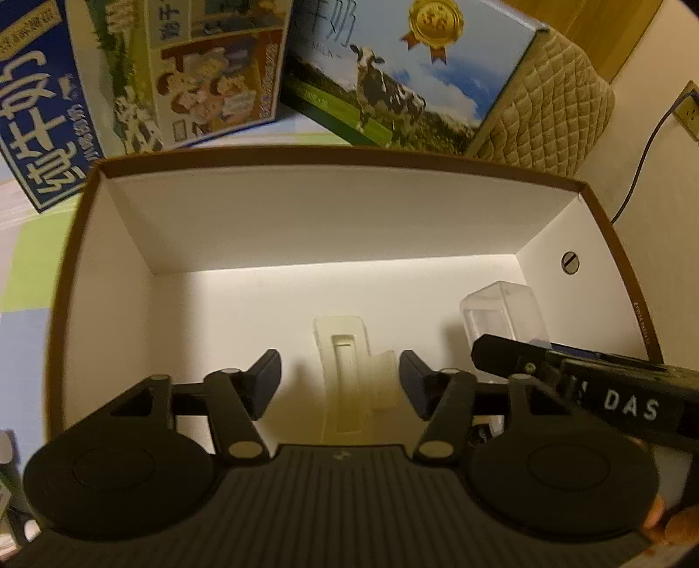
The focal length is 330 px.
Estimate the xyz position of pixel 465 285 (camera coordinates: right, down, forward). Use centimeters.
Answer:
(11.2, 0.7, 27.9)

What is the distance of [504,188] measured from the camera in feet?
0.665

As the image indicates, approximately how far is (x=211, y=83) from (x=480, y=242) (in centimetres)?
28.3

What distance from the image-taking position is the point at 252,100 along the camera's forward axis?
0.286 m

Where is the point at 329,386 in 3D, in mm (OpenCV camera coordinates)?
(-7, 67, 196)

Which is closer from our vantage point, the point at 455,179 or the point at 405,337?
the point at 455,179

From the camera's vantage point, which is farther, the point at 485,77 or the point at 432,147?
the point at 432,147

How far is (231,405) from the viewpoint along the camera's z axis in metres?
0.079

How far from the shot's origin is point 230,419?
2.82 inches

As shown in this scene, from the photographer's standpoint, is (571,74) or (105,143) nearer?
(105,143)

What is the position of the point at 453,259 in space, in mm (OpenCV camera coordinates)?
(103, -18, 288)

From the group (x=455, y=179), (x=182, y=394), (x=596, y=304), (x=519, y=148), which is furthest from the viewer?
(x=519, y=148)

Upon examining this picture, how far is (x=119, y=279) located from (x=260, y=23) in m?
0.233

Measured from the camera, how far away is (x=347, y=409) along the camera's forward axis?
0.190 meters

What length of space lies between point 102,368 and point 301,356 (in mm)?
134

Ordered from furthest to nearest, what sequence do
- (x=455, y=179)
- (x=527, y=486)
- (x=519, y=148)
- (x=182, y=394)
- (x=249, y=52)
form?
(x=519, y=148) → (x=249, y=52) → (x=455, y=179) → (x=182, y=394) → (x=527, y=486)

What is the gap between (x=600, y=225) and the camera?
204 millimetres

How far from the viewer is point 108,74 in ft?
0.548

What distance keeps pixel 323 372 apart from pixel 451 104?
0.765 feet

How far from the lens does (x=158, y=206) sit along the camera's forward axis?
160 millimetres

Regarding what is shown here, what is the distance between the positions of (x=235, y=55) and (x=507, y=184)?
0.248 m

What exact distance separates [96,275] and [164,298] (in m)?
0.092

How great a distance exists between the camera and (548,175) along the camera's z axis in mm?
199
